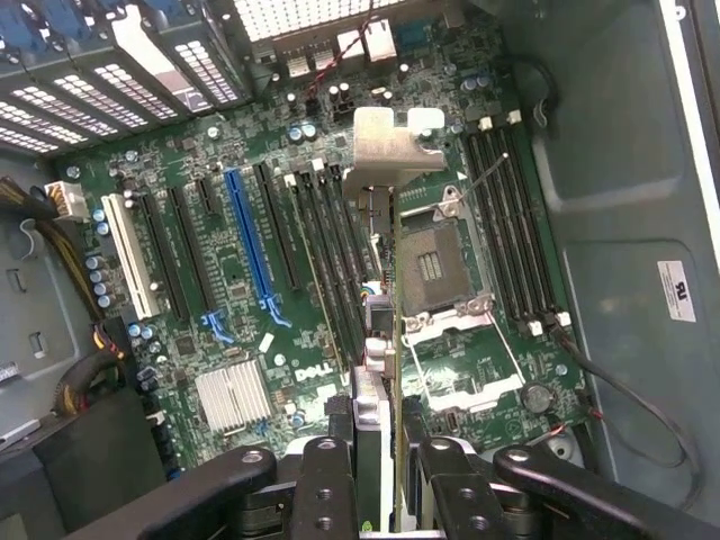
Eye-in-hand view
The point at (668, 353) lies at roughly 0.233 metres from the camera.
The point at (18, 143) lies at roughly 0.264 metres from the camera.
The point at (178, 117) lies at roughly 0.295 metres from the camera.
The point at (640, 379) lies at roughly 0.264 metres from the camera.
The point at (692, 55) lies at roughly 0.165 metres from the camera.
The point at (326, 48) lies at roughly 0.291 metres from the camera.
